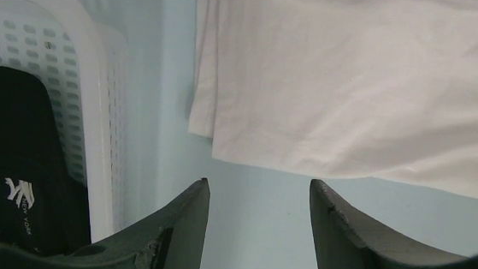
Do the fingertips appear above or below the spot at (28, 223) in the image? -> above
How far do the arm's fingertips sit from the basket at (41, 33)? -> 230 mm
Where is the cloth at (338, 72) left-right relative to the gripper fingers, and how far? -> right 58 mm
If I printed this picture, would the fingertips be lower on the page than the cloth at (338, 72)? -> yes
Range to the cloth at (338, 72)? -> 244 mm
